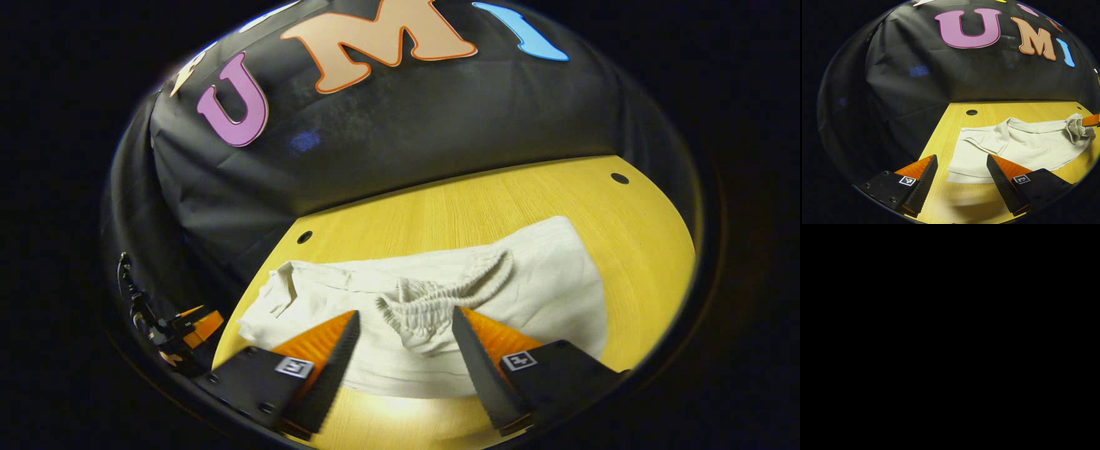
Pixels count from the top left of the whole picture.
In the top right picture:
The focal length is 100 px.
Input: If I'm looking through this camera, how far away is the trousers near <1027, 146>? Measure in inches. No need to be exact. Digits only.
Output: 8
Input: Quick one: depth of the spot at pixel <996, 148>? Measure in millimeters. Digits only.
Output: 231
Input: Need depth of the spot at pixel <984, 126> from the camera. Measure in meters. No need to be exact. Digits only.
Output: 0.36
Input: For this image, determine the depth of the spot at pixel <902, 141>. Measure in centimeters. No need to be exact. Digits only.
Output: 63
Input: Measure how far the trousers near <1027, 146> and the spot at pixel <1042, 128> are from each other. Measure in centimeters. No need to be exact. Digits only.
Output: 13
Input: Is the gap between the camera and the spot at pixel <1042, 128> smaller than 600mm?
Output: Yes
